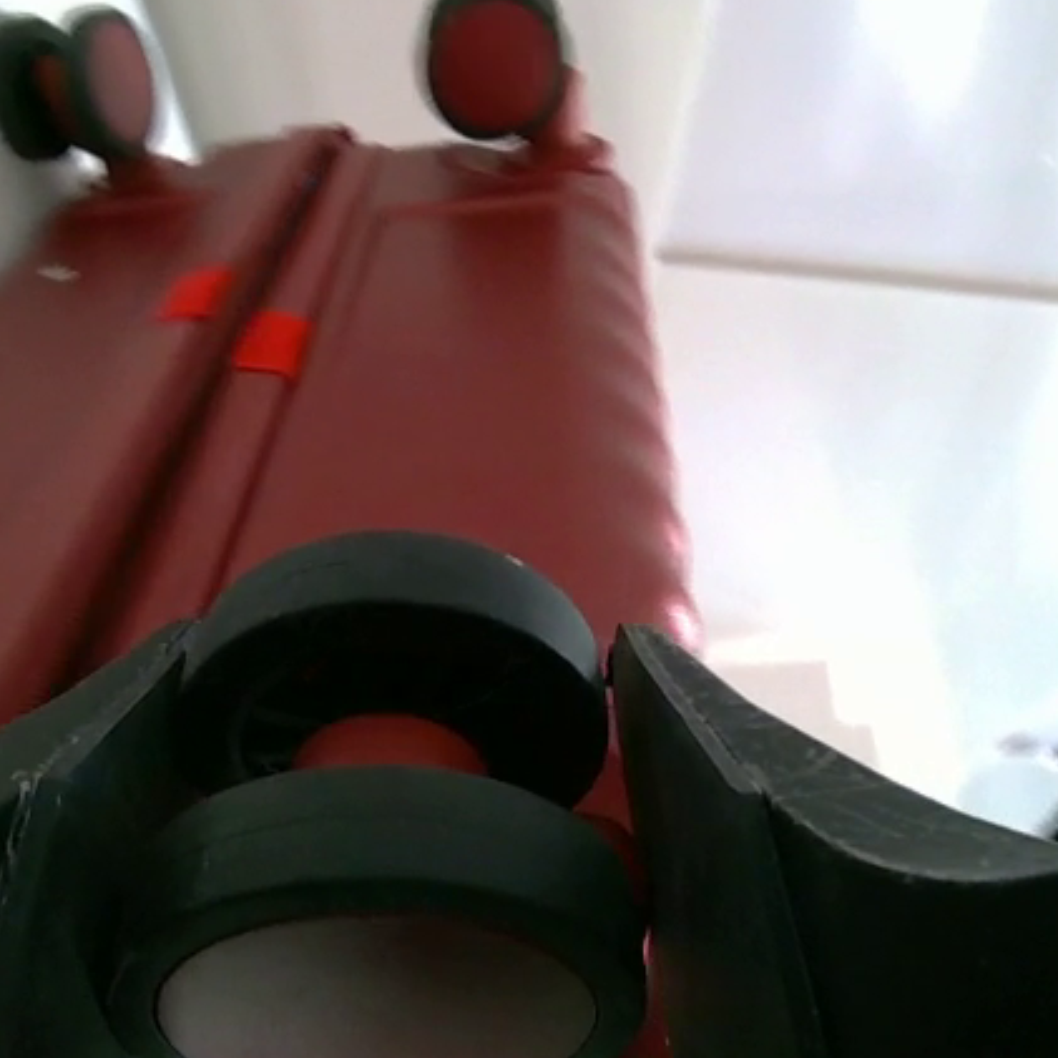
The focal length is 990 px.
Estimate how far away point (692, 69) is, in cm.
60.5
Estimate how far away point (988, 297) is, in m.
0.747
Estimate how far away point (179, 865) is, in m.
0.096
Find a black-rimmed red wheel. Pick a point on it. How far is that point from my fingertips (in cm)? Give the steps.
Where the fingertips would meet: pixel (420, 644), depth: about 14.9 cm
Black-rimmed red wheel: pixel (109, 59), depth: about 40.1 cm
Forward = object depth - fingertip depth = 40.1 - 14.9 = 25.2 cm
Right of the fingertips: about -13.8 cm
Down from the fingertips: about -21.3 cm
Straight-line distance = sqrt(forward^2 + right^2 + down^2) = sqrt(25.2^2 + (-13.8)^2 + (-21.3)^2) = 35.8 cm
